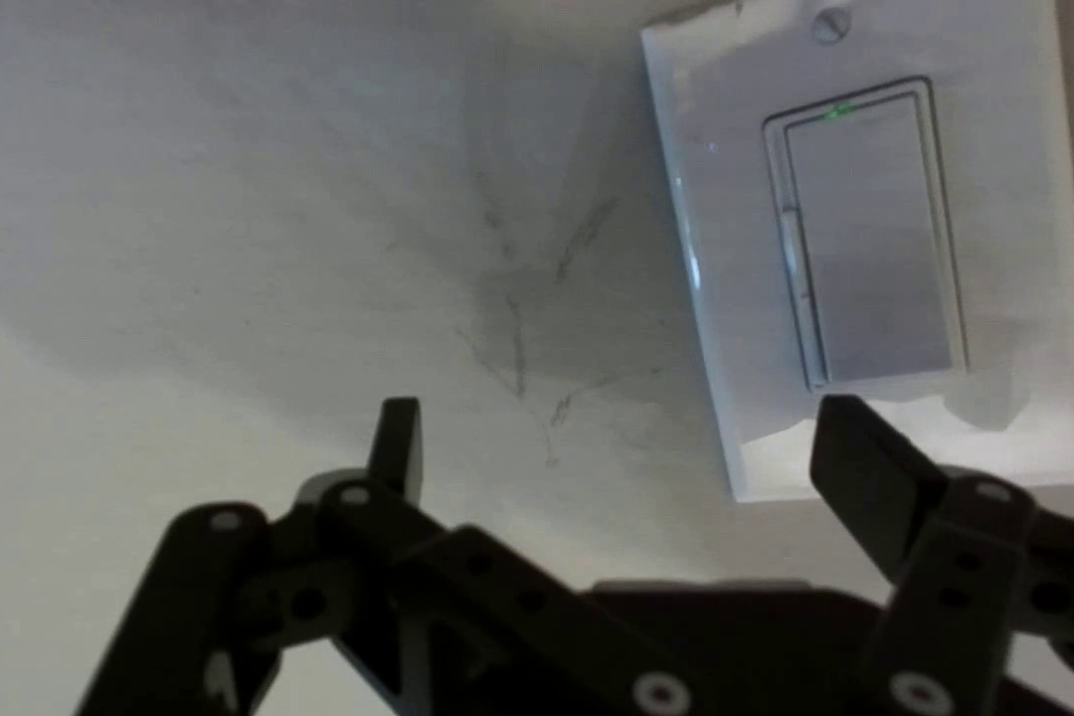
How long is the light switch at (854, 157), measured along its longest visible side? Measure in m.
0.06 m.
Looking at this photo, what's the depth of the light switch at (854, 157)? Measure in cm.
16 cm.
